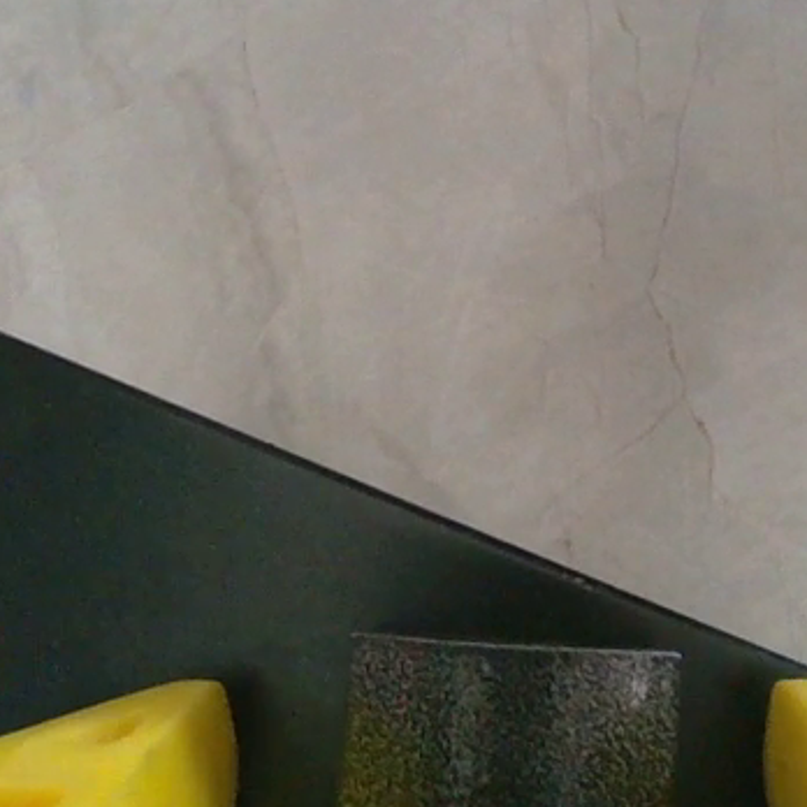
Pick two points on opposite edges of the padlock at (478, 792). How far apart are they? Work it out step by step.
Actual size ~ 3.0 cm
Edge pixels: (340, 787), (672, 801)
Size in pixels = sqrt((672 - 340)**2 + (801 - 787)**2) = 332 px
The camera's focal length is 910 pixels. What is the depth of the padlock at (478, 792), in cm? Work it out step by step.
Depth = focal length * actual size / size in pixels = 910 * 3.0 / 332 = 8.2 cm
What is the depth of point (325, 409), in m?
0.28
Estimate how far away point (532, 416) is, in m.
0.28
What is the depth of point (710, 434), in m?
0.28
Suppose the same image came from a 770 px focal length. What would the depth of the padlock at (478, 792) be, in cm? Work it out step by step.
Depth = focal length * actual size / size in pixels = 770 * 3.0 / 332 = 7.0 cm
